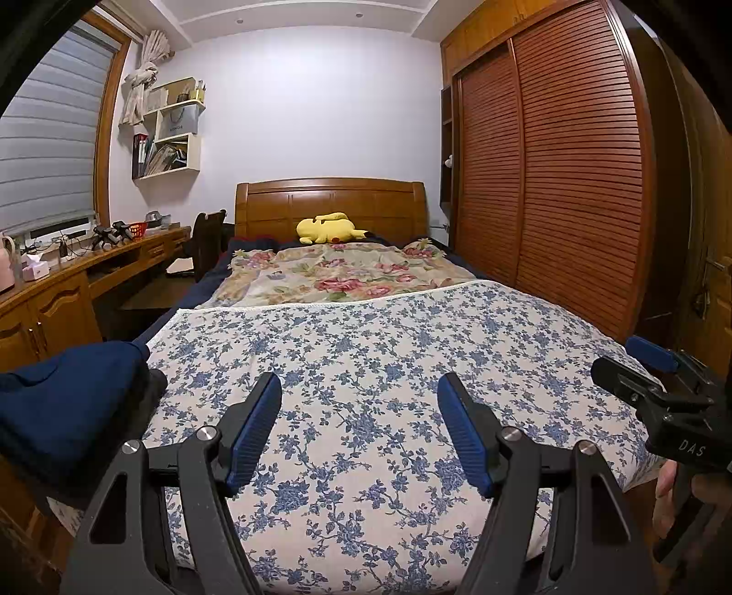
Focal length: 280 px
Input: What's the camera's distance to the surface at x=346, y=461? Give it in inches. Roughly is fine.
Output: 15 in
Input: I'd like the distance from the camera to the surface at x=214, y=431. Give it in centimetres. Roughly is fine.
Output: 8 cm
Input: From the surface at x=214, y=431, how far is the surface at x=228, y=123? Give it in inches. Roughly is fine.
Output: 92 in
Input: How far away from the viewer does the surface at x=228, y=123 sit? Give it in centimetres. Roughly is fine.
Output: 165 cm
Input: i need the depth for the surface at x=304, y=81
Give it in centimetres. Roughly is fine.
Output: 162 cm
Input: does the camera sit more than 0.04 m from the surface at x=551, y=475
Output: yep
